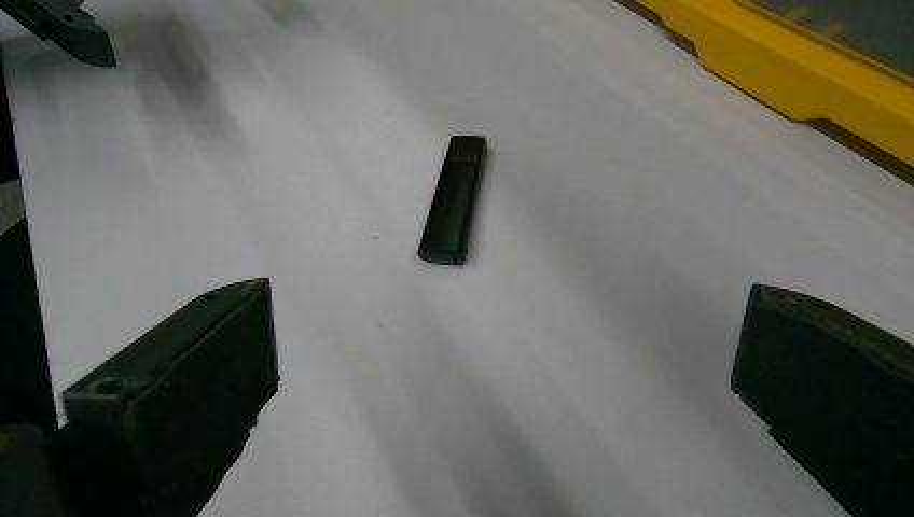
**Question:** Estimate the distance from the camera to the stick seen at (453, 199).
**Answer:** 19 centimeters

